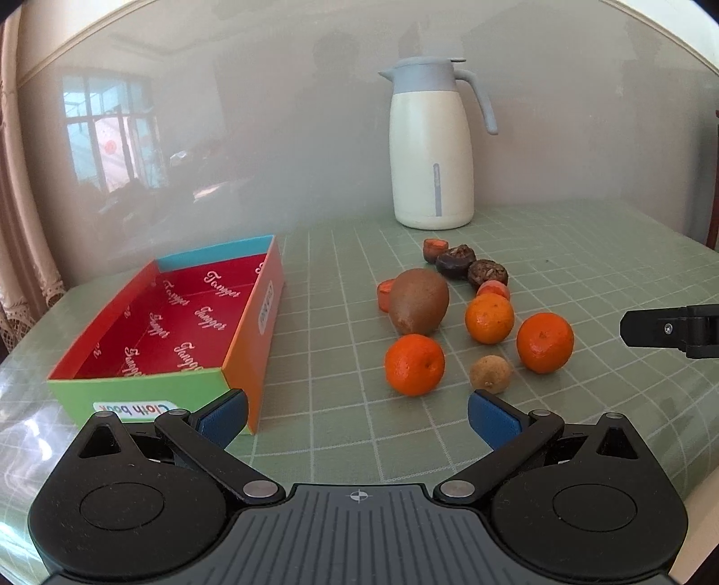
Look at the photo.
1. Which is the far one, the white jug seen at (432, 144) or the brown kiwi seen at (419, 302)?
Between the white jug seen at (432, 144) and the brown kiwi seen at (419, 302), the greater distance from the camera belongs to the white jug.
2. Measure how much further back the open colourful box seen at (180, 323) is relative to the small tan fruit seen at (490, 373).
The open colourful box seen at (180, 323) sits deeper in the scene than the small tan fruit seen at (490, 373), by 5.2 in.
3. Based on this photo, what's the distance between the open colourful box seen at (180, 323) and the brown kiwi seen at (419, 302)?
Going straight from the open colourful box seen at (180, 323) to the brown kiwi seen at (419, 302) covers 9.9 in.
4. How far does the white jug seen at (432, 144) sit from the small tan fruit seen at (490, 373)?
distance from the small tan fruit seen at (490, 373) to the white jug seen at (432, 144) is roughly 13.7 in
